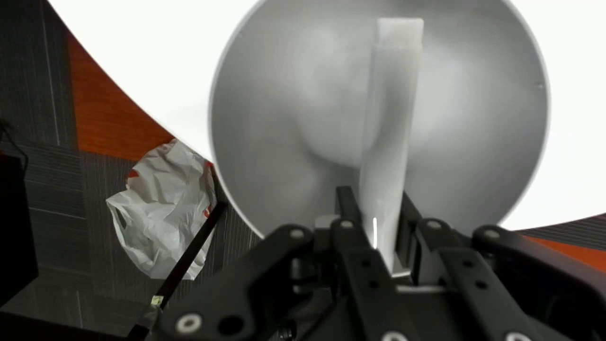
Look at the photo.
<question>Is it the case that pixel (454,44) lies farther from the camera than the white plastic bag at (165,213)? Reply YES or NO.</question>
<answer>NO</answer>
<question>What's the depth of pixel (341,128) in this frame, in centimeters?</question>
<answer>24.1 cm</answer>
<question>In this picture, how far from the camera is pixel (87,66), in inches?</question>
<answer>39.9 in</answer>
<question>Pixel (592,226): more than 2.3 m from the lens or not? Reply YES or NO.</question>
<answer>NO</answer>
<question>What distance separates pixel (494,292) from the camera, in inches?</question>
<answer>3.4 in</answer>
